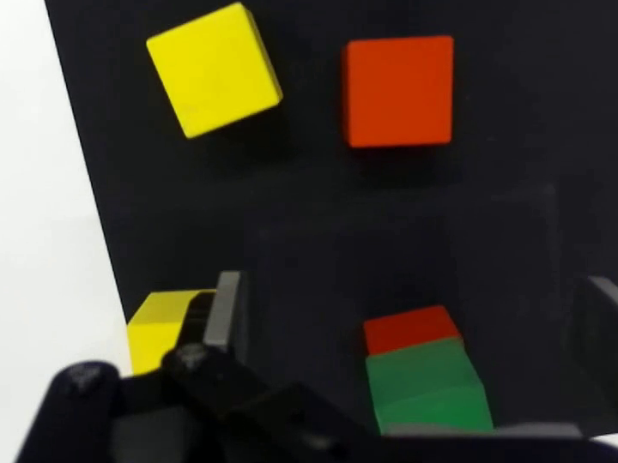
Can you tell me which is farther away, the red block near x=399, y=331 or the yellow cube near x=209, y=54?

red block

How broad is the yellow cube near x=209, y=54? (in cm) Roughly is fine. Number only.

5

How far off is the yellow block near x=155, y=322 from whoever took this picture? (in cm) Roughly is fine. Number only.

33

